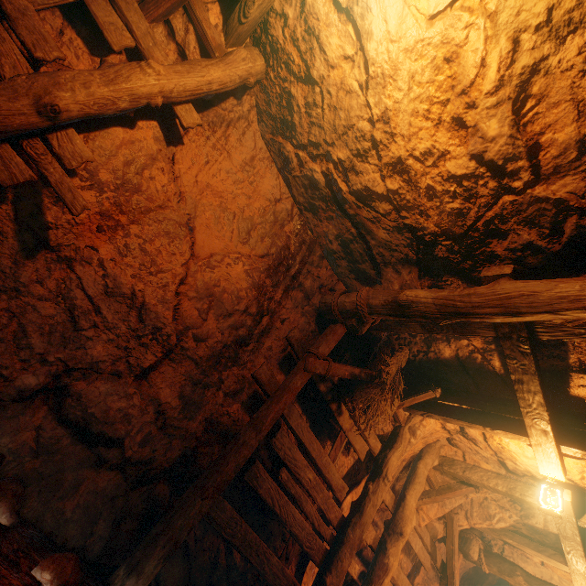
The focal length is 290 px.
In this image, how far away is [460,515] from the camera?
645cm

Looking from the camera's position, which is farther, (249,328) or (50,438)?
(249,328)

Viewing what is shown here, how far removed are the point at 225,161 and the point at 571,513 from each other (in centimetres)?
719

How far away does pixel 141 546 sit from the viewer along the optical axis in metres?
2.71

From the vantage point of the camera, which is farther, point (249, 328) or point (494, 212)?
point (249, 328)

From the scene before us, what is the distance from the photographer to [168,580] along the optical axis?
133 inches

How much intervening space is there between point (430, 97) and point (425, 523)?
7469mm

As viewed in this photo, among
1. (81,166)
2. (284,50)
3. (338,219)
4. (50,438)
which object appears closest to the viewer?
(50,438)

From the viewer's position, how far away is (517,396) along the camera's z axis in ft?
12.2

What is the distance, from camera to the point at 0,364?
2.62 meters

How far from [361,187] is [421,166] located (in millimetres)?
809

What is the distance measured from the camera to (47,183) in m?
2.66

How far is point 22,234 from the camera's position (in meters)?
2.67

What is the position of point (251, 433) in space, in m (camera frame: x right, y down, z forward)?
(-0.48, 1.63, 3.39)

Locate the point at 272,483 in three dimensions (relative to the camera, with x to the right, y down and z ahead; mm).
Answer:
(-262, 2429, 3729)

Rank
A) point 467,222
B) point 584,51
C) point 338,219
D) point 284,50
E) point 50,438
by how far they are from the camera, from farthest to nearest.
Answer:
point 338,219 > point 284,50 > point 467,222 > point 50,438 > point 584,51

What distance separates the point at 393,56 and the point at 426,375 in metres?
4.64

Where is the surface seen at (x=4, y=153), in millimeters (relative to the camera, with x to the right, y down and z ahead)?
(-2278, -1101, 2311)

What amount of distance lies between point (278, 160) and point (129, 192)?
2.28 meters

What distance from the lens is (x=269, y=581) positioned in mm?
3604

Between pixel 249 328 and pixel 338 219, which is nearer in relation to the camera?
pixel 249 328

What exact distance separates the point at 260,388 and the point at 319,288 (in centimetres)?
209

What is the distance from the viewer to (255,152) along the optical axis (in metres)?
4.47
